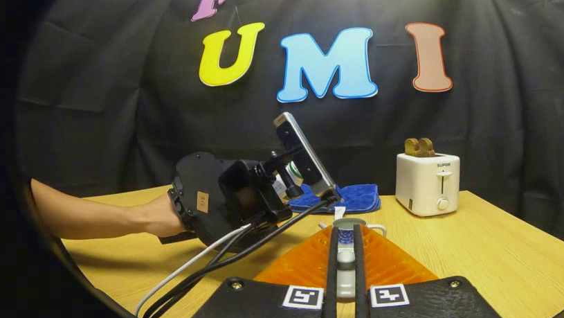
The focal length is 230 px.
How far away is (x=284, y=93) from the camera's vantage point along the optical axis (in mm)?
777

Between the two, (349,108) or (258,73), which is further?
(258,73)

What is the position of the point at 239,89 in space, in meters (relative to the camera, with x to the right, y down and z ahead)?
(-0.180, -0.306, 0.832)

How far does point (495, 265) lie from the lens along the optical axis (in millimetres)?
170

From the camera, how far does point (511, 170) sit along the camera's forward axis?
42.7 centimetres

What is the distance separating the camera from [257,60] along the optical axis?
0.81 meters

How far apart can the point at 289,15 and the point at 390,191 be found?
910mm

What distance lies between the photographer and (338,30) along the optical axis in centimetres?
69.1

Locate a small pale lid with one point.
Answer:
(345, 272)

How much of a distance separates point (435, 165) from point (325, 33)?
26.63 inches

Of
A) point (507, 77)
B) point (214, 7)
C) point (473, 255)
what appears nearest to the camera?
point (473, 255)

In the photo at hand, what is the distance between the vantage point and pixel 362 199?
585 mm

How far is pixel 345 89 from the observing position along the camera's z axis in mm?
697

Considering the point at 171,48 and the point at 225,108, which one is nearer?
the point at 225,108

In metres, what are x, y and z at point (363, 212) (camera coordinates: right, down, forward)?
(0.212, 0.169, 0.552)

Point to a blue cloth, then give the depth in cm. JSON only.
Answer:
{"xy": [351, 197], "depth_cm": 60.6}

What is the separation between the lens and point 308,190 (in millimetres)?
723

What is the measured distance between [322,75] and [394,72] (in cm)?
26.0

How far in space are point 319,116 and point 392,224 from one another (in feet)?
1.55
